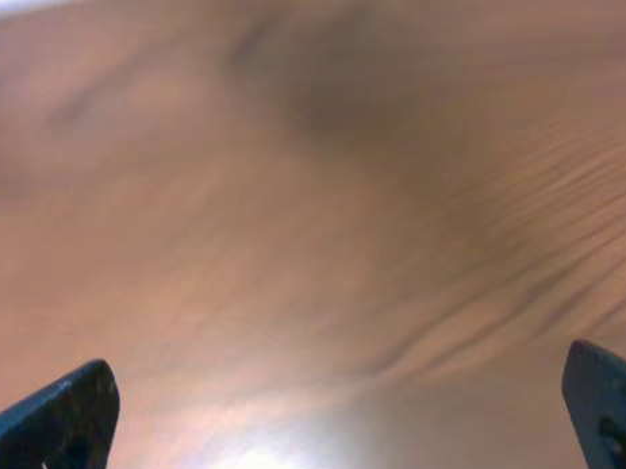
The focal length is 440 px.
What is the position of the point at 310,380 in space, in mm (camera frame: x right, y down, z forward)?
(-2, 101, 304)

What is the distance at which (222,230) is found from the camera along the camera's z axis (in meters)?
0.32

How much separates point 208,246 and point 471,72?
23.7cm

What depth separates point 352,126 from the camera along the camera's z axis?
1.065ft

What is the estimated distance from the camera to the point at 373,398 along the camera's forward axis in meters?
0.30

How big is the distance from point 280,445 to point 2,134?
29.5 centimetres

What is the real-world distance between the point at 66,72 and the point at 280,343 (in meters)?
0.25

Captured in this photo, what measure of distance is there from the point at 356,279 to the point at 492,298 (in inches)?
3.93

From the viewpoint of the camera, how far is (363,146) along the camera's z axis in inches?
12.71

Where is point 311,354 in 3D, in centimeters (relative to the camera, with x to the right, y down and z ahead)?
(-0.1, 8.4, 30.6)

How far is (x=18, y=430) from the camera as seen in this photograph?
0.221ft

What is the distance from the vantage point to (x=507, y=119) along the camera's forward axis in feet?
1.07

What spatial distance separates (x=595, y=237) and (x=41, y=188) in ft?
1.33

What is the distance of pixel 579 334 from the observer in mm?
310

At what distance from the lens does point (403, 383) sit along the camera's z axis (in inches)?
11.98

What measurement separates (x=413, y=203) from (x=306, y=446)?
0.18 meters

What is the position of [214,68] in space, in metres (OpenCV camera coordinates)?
(-0.073, -0.124, 0.328)

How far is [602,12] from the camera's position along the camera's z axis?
33.9 centimetres
